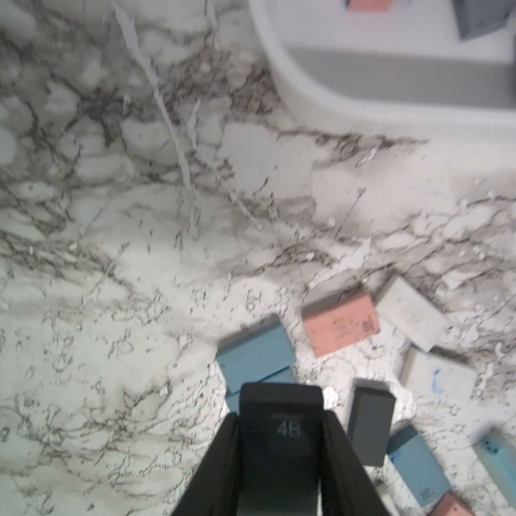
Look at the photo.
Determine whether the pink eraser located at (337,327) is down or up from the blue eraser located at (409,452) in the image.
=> up
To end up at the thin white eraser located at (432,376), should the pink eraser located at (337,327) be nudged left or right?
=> right
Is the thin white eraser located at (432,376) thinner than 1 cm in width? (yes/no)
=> No.
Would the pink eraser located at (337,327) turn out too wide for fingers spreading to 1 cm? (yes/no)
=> Yes.
